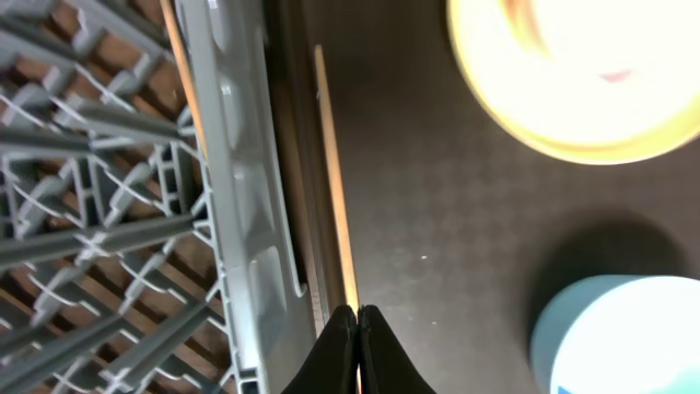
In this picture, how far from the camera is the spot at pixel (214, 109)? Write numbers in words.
one hundred twenty-four millimetres
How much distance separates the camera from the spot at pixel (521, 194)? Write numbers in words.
two hundred twenty-seven millimetres
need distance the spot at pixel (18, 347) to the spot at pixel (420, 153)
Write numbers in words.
two hundred sixty-four millimetres
